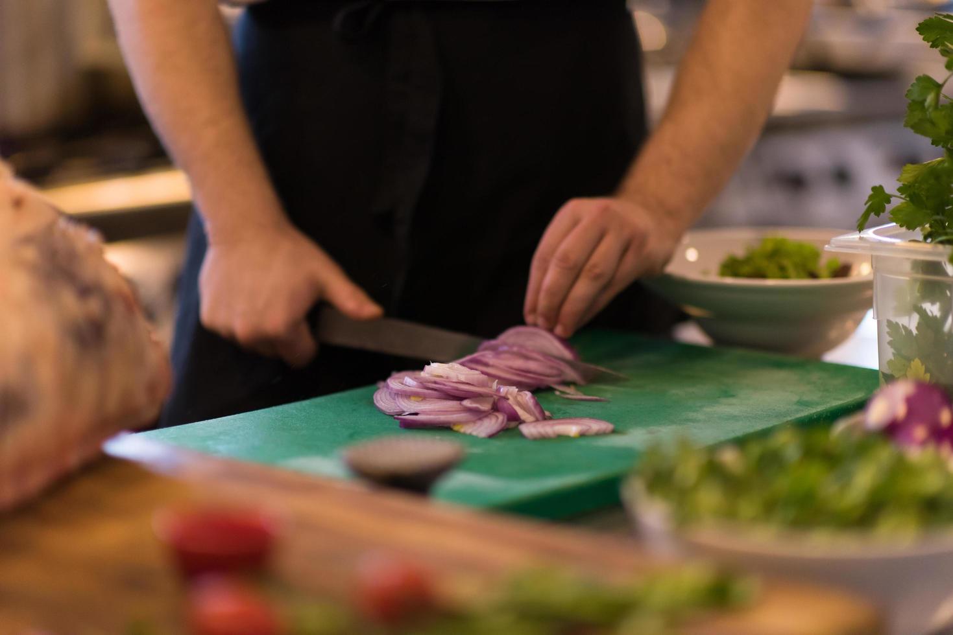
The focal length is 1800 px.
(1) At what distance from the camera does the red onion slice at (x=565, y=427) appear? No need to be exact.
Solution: 1035 mm
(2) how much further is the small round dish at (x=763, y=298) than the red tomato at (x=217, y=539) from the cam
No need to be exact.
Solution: 473 mm
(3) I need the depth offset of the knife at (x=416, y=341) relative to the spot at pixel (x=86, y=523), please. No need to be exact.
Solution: 345 mm
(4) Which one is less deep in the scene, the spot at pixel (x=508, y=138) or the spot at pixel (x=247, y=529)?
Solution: the spot at pixel (x=247, y=529)
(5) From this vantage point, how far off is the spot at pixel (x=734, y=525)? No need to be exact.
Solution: 768 mm
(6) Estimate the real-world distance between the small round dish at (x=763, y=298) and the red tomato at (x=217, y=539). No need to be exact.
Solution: 578 mm
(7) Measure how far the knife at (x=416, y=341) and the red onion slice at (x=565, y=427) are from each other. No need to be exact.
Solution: 192 mm
